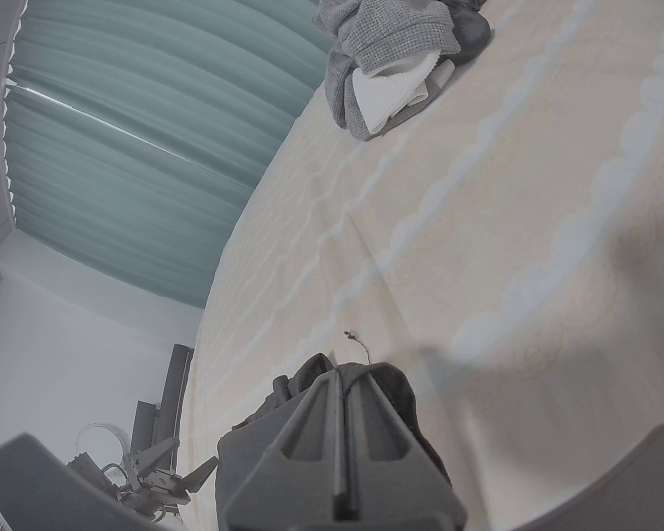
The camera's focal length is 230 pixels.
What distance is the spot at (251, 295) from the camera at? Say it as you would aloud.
Thirty-nine centimetres
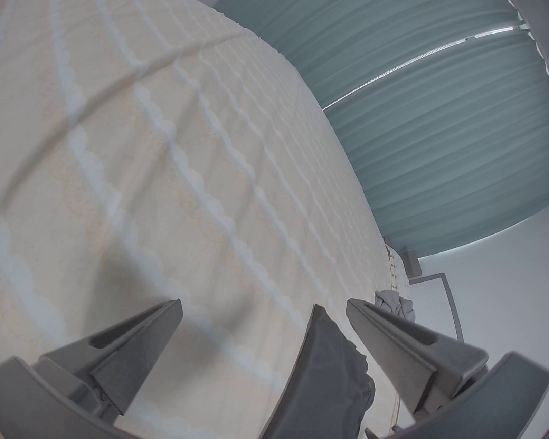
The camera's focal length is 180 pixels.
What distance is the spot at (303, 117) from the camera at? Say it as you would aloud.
Fifty-four centimetres
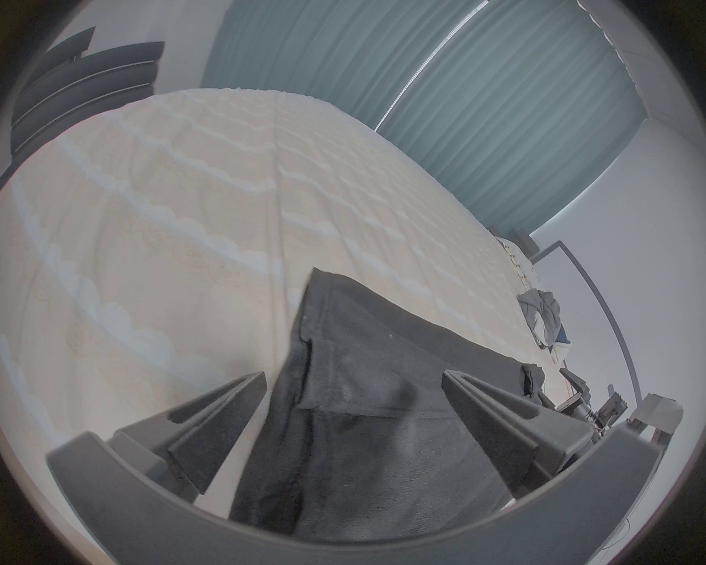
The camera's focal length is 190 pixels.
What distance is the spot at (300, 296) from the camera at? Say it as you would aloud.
Thirteen centimetres
